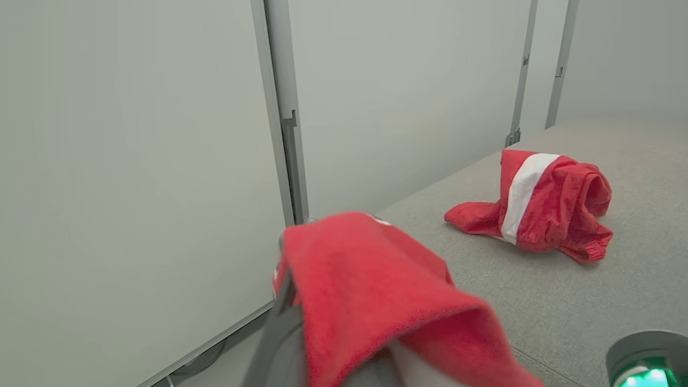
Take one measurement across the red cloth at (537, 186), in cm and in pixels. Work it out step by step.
Real size ≈ 12.1 cm
Edge pixels: (523, 247), (546, 154)
Size in the image = sqrt((546 - 523)^2 + (247 - 154)^2) = 96 px
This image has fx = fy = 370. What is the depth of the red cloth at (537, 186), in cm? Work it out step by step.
Distance = focal length * real size / size in the image = 370 * 12.1 / 96 = 46.6 cm
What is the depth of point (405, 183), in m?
1.115
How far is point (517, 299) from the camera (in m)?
0.435
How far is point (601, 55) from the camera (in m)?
1.118
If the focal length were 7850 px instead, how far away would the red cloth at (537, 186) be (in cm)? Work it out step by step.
Distance = focal length * real size / size in the image = 7850 * 12.1 / 96 = 989.4 cm
